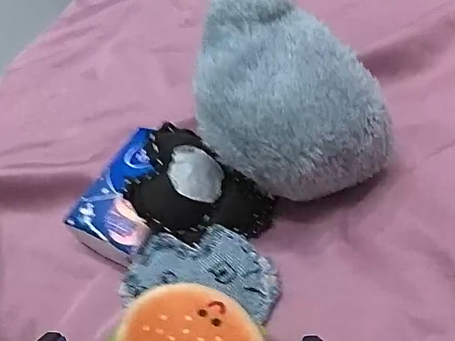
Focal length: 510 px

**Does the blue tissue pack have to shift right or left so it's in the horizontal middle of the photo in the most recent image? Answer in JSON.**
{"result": "right"}

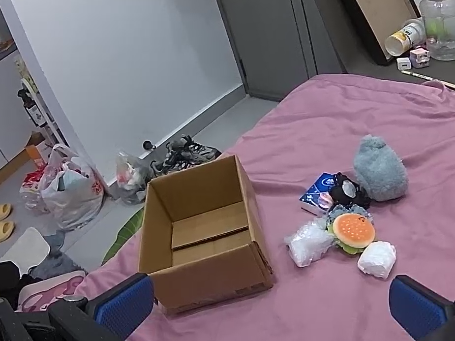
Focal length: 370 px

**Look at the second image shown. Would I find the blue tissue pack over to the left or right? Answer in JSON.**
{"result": "right"}

